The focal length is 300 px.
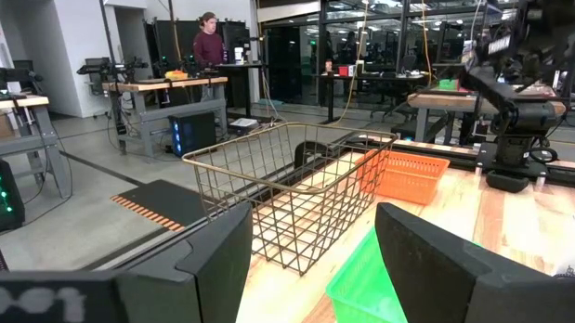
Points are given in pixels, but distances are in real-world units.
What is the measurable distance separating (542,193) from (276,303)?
21.66 inches

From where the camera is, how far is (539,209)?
19.53 inches

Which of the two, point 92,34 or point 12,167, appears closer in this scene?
point 12,167

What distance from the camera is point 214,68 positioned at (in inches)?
143.15

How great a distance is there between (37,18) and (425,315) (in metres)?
5.896

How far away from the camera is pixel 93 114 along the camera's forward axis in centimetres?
482.0

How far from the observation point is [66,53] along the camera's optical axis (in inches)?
168.61

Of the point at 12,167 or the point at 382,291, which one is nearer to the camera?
the point at 382,291

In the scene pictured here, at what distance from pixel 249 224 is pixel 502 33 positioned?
0.761m

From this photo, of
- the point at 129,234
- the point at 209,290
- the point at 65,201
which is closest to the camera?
the point at 209,290

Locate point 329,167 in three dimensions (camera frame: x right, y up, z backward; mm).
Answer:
(97, -14, -702)

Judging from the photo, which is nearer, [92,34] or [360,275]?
[360,275]

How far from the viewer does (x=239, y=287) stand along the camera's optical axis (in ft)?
0.288

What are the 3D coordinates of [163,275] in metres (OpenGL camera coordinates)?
(-0.024, -0.022, -0.058)

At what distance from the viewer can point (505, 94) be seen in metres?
0.612

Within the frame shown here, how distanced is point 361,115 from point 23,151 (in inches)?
143.36

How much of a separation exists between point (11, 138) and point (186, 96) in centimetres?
178.0

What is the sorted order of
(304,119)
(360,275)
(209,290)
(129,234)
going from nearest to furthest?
1. (209,290)
2. (360,275)
3. (129,234)
4. (304,119)

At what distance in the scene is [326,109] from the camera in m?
4.695

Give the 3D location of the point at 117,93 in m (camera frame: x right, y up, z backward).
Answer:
(-1.901, 0.763, -3.361)

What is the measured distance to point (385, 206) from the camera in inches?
3.94

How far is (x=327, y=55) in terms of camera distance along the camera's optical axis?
427.1 cm

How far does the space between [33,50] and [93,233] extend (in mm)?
4302
